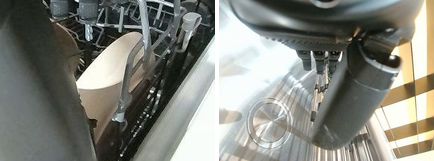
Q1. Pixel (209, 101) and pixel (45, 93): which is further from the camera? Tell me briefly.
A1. Pixel (209, 101) is further.

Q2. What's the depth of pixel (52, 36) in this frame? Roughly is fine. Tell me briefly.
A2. About 7 centimetres from the camera.

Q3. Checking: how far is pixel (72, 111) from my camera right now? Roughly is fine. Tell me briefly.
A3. Somewhere near 8 centimetres.

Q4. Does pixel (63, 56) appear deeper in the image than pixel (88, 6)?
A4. no

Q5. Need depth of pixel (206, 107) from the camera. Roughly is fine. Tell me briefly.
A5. The depth is 20 centimetres.

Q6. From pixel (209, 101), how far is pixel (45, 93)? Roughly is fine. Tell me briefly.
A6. My estimate is 17 centimetres.

